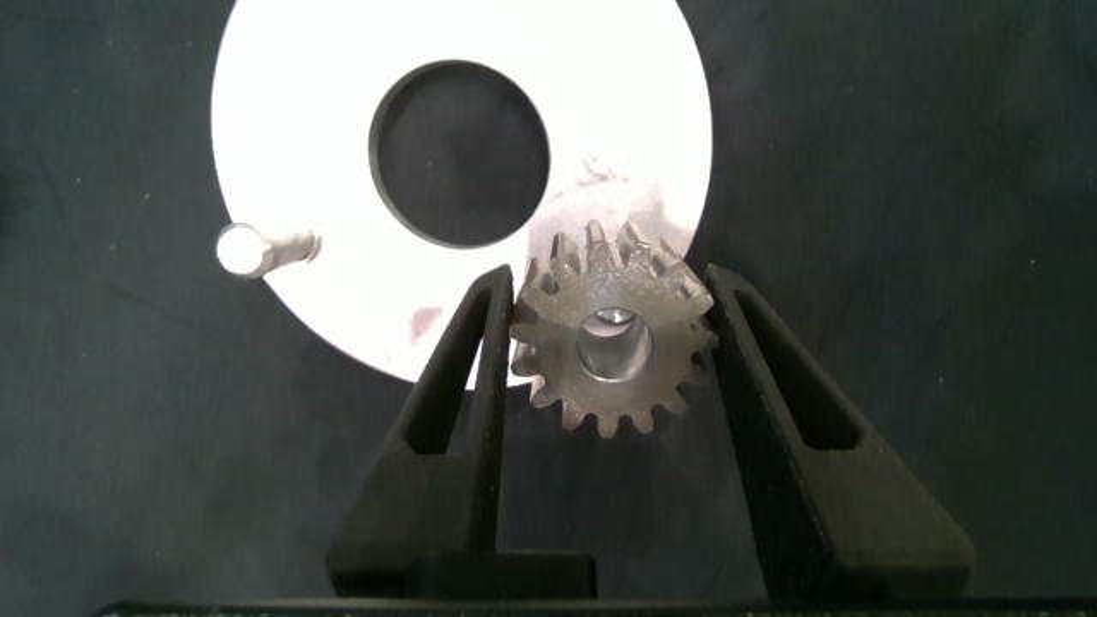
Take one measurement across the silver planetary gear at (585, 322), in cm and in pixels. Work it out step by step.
True span ≈ 3.8 cm
Edge pixels: (516, 307), (705, 350)
Span in the image = √((705 - 516)² + (350 - 307)²) = 194 px
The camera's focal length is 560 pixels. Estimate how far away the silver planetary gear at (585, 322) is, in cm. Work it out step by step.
Distance = focal length · true span / span in the image = 560 · 3.8 / 194 = 11.0 cm
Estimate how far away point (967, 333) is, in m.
0.17
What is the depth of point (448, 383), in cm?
9.1
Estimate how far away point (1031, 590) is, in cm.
19.3
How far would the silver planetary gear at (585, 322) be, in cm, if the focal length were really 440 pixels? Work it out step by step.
Distance = focal length · true span / span in the image = 440 · 3.8 / 194 = 8.6 cm
